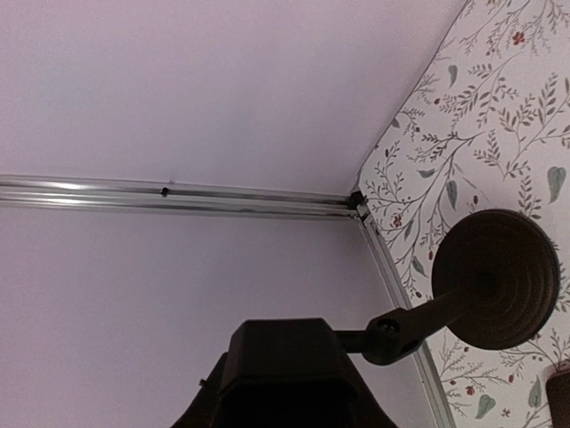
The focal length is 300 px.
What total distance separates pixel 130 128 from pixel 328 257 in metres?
0.319

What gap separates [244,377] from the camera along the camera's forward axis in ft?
0.206

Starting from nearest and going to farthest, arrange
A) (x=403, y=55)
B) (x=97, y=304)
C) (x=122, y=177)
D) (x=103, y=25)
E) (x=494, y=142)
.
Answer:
(x=103, y=25), (x=494, y=142), (x=97, y=304), (x=403, y=55), (x=122, y=177)

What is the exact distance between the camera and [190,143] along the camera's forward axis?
1.155 feet

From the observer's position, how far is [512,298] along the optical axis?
6.82 inches

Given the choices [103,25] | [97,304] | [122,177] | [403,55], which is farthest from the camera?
[122,177]

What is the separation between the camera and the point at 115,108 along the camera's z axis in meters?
0.289

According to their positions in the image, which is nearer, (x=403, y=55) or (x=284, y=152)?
(x=403, y=55)

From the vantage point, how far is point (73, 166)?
1.079 ft

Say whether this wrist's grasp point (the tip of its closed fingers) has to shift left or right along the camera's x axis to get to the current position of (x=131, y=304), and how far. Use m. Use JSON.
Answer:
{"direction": "left", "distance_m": 0.167}

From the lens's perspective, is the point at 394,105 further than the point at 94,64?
Yes

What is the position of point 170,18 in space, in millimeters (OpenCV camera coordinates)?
(-105, -179, 233)

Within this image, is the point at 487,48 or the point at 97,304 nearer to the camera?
the point at 487,48

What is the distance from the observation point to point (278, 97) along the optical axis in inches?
13.01

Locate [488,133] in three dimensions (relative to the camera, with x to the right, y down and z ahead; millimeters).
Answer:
(205, -76, 247)

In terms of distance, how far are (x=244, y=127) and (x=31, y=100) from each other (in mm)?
260

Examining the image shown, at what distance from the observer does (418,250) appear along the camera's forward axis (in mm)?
334

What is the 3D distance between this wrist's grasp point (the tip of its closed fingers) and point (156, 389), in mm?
237

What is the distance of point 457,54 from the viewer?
27.4 cm

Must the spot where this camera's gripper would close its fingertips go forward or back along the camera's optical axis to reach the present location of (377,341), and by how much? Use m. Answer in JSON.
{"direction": "forward", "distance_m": 0.026}

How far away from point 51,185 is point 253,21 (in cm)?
32.5

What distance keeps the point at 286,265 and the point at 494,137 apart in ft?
0.979

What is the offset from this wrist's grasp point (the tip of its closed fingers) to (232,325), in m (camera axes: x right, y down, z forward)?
(-0.056, 0.080, 0.231)

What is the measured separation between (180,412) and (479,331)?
28.2 cm

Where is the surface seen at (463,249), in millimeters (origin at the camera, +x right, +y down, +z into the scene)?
(145, 31, 212)

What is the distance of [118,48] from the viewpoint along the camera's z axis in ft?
0.787

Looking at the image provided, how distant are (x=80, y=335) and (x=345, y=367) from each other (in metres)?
0.305
